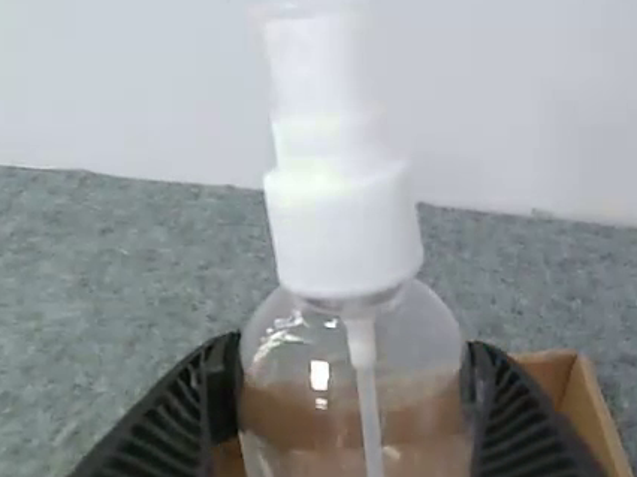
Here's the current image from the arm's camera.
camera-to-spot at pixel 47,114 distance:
57.5 cm
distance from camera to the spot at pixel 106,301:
47.6 cm
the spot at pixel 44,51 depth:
53.5 cm
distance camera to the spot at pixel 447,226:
50.9 cm
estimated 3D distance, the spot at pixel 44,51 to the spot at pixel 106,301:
20.6 cm
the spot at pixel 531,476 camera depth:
9.0 cm
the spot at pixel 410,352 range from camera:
11.6 cm
